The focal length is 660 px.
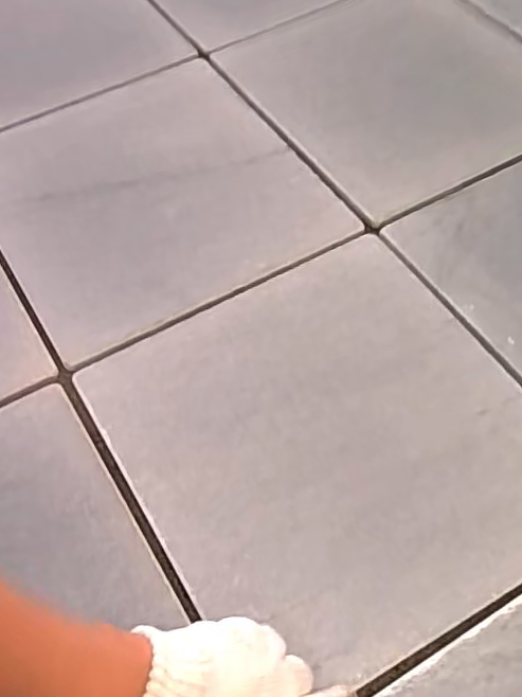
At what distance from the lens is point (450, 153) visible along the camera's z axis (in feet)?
2.284

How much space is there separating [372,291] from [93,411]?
0.255 m

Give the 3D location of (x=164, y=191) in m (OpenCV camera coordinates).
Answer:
(-0.095, -0.152, 0.647)

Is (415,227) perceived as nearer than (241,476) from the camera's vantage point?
No

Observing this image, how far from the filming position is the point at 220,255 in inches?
24.08

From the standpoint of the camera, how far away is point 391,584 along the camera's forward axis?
44.9 centimetres

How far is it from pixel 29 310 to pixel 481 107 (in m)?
0.520

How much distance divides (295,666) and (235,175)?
1.497ft

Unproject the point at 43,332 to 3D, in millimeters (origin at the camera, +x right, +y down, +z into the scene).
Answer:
(-184, -14, 543)

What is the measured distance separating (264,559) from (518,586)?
0.555ft

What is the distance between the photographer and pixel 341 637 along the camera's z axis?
428mm

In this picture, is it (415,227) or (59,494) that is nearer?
(59,494)

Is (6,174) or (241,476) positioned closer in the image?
(241,476)

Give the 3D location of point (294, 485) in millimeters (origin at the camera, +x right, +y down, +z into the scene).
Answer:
(24, 101, 484)

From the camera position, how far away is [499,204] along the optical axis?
2.185 ft

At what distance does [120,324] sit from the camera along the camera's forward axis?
0.551 metres

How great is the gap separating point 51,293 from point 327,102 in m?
0.367

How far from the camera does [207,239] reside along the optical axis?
619 mm

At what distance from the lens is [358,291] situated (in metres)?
0.579

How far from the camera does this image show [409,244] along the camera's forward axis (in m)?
0.628

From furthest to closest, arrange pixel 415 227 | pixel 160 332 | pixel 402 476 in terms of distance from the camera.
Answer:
pixel 415 227, pixel 160 332, pixel 402 476

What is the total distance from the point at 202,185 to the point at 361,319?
21.4 cm

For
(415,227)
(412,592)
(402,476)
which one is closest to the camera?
(412,592)
